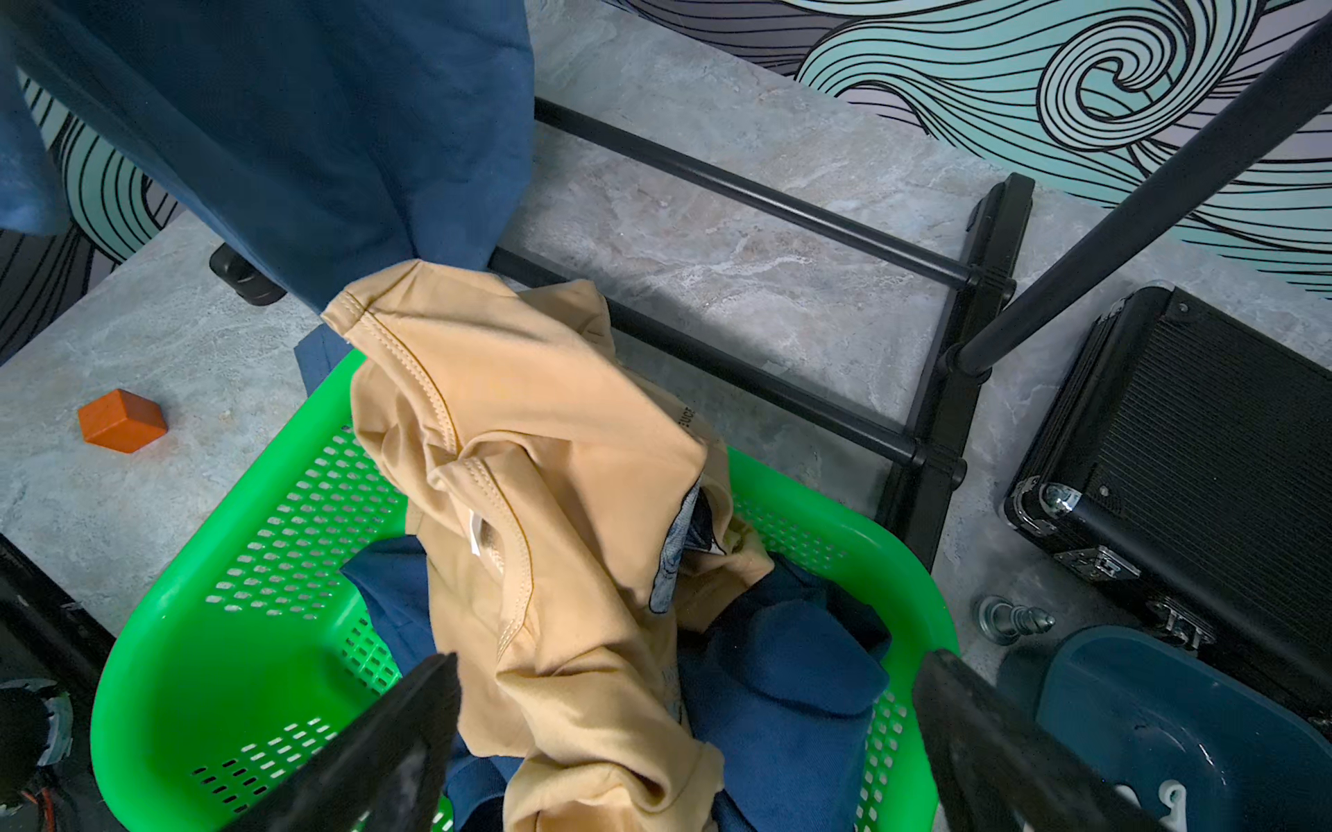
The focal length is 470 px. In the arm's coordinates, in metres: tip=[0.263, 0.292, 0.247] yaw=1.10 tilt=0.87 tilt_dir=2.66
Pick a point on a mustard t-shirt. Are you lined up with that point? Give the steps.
Mustard t-shirt: at (549, 447)
Going straight down, the gripper lands at: (677, 649)
Error right in the picture ≈ -0.054 m
Error up in the picture ≈ 0.073 m
Picture right, in the arm's axes = (cos(yaw), sin(yaw)) = (cos(1.10), sin(1.10)) = (0.454, 0.891)
Picture up, in the arm's axes = (-sin(yaw), cos(yaw)) = (-0.891, 0.454)
Move = error right * picture right + error up * picture up = -0.054 * (0.454, 0.891) + 0.073 * (-0.891, 0.454) = (-0.090, -0.015) m
Goal = tip + move = (0.263, 0.292) + (-0.090, -0.015) = (0.173, 0.277) m
Distance to move = sqrt((-0.090)^2 + (-0.015)^2) = 0.091 m
Lined up (within 0.02 m)? 0.091 >= 0.02, so no
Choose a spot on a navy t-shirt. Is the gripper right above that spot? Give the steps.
Navy t-shirt: at (784, 663)
Going straight down, the gripper lands at: (677, 649)
Error right in the picture ≈ 0.046 m
Error up in the picture ≈ -0.004 m
Picture right, in the arm's axes = (cos(yaw), sin(yaw)) = (cos(1.10), sin(1.10)) = (0.454, 0.891)
Picture up, in the arm's axes = (-sin(yaw), cos(yaw)) = (-0.891, 0.454)
Move = error right * picture right + error up * picture up = 0.046 * (0.454, 0.891) + (-0.004) * (-0.891, 0.454) = (0.024, 0.039) m
Goal = tip + move = (0.263, 0.292) + (0.024, 0.039) = (0.287, 0.331) m
Distance to move = sqrt(0.024^2 + 0.039^2) = 0.046 m
Lined up (within 0.02 m)? 0.046 >= 0.02, so no
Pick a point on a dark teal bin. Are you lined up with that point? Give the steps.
Dark teal bin: at (1153, 706)
Going straight down, the gripper lands at: (677, 649)
Error right in the picture ≈ 0.299 m
Error up in the picture ≈ -0.031 m
Picture right, in the arm's axes = (cos(yaw), sin(yaw)) = (cos(1.10), sin(1.10)) = (0.454, 0.891)
Picture up, in the arm's axes = (-sin(yaw), cos(yaw)) = (-0.891, 0.454)
Move = error right * picture right + error up * picture up = 0.299 * (0.454, 0.891) + (-0.031) * (-0.891, 0.454) = (0.163, 0.252) m
Goal = tip + move = (0.263, 0.292) + (0.163, 0.252) = (0.426, 0.544) m
Distance to move = sqrt(0.163^2 + 0.252^2) = 0.300 m
Lined up (within 0.02 m)? 0.300 >= 0.02, so no
